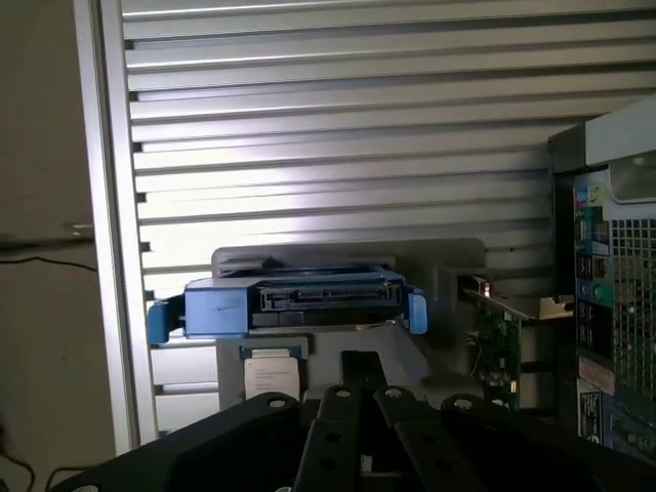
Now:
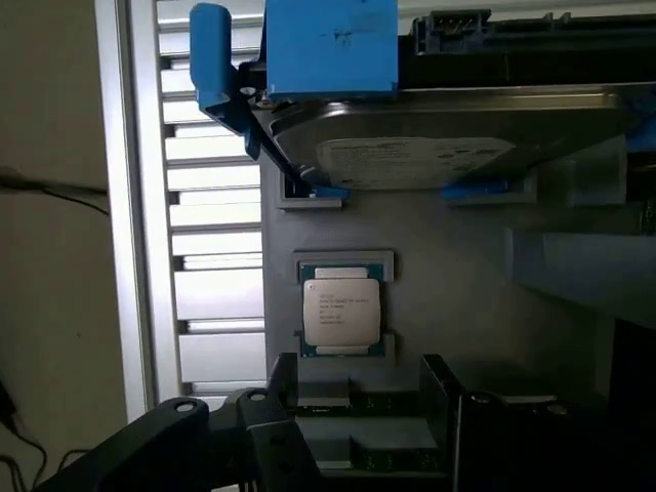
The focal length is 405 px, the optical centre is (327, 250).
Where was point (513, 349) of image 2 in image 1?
hidden
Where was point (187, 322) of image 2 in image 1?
[161, 385]
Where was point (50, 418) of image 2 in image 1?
[38, 438]
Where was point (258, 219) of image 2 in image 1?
hidden
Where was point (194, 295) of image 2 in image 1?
[166, 366]
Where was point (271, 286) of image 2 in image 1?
[222, 363]
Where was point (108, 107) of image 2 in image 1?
[100, 229]
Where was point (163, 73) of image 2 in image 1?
[141, 205]
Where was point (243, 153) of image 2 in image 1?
[201, 263]
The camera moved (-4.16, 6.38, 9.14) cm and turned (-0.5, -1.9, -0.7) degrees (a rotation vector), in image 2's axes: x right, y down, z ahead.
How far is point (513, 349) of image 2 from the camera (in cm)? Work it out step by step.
In image 1: hidden, so can't triangulate
Depth ≈ 23.2 cm
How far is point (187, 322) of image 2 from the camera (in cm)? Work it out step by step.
In image 1: (161, 385)
Lens distortion: small
With the camera's turn undone = (161, 385) rotated by (0.5, 1.9, 0.7) degrees = (175, 377)
Shift in y = 377 - 322 = 55 px
Pixels from centre = 377 - 250 = 127 px
Depth = (focal length · move down - pixels from centre · move ahead) / shift = (405 · 6.38 - 127 · 9.14) / 55 = (2583.9 - 1160.78) / 55 = 1423.12 / 55 = 25.9 cm
